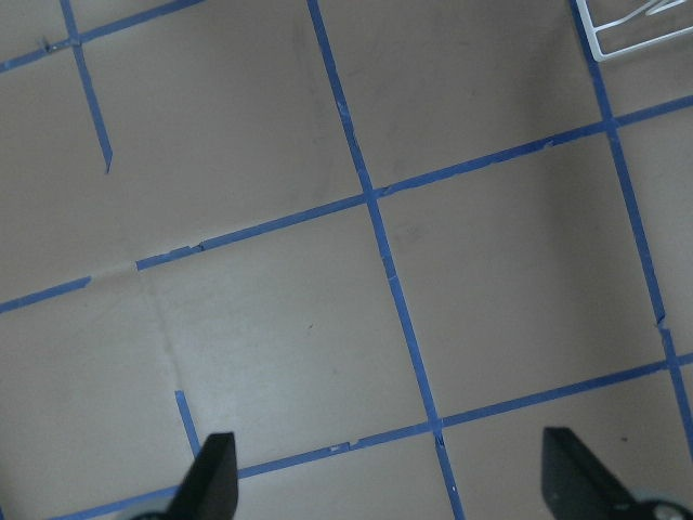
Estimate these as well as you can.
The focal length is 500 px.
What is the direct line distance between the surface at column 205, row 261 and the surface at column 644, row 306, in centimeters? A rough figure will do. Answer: about 44 centimeters
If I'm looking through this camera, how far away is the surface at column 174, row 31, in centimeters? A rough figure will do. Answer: about 50 centimeters
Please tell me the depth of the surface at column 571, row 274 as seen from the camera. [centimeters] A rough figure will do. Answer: about 49 centimeters
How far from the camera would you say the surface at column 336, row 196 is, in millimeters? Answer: about 499 millimeters
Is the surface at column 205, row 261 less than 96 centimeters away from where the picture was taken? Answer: yes
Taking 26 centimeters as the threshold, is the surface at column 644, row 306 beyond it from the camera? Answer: yes
